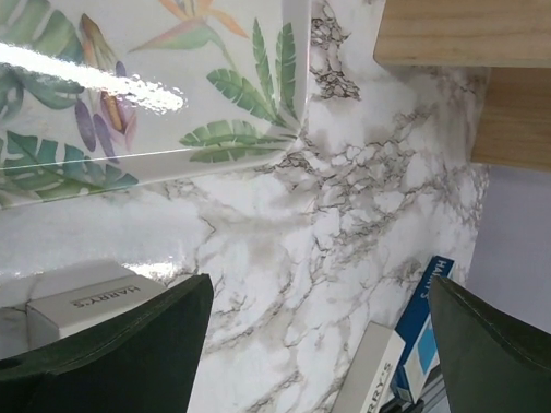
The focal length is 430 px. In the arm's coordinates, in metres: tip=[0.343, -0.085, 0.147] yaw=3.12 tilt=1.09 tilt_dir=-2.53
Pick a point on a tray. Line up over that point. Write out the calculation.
Tray: at (134, 72)
Going straight down, the gripper lands at: (110, 223)
Gap right in the image ~ 0.019 m
Gap up in the image ~ 0.072 m
Image right, in the arm's axes = (cos(yaw), sin(yaw)) = (cos(3.12), sin(3.12)) = (-1.000, 0.022)
Image up, in the arm's axes = (-sin(yaw), cos(yaw)) = (-0.022, -1.000)
Move = gap right * image right + gap up * image up = 0.019 * (-1.000, 0.022) + 0.072 * (-0.022, -1.000) = (-0.021, -0.072) m
Goal = tip + move = (0.343, -0.085) + (-0.021, -0.072) = (0.322, -0.157) m
Distance to move = sqrt((-0.021)**2 + (-0.072)**2) = 0.075 m
Lined up already (within 0.02 m)? 0.075 >= 0.02, so no
